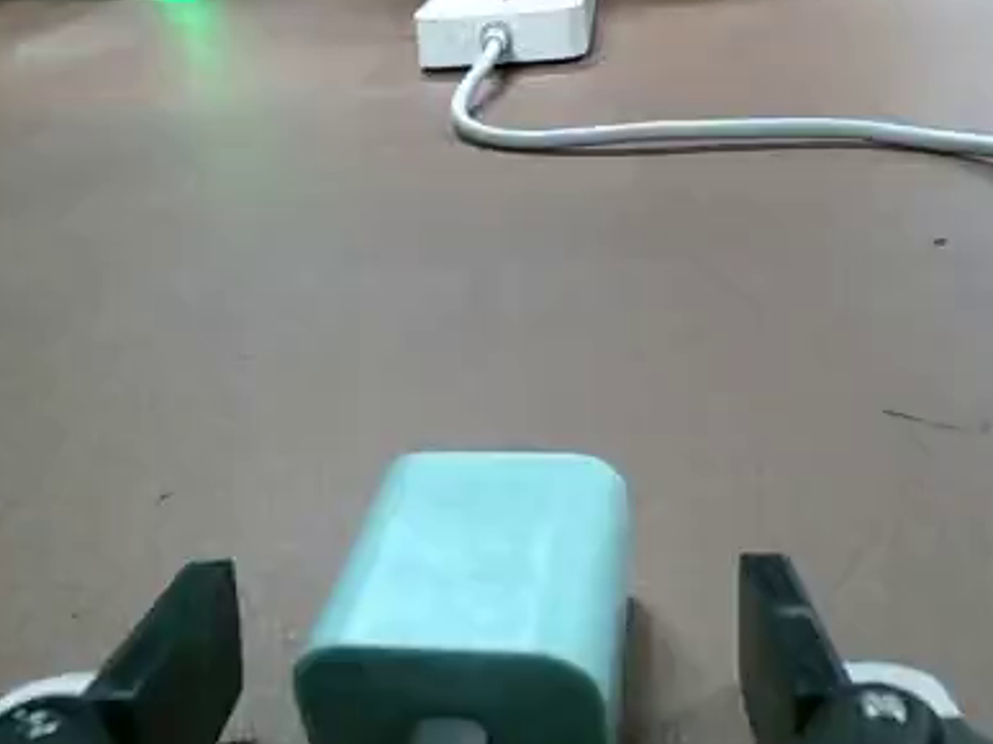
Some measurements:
my fingertips and the light-blue phone charger @ x=460, y=658: how far apart? Round it. Approximately 3 centimetres
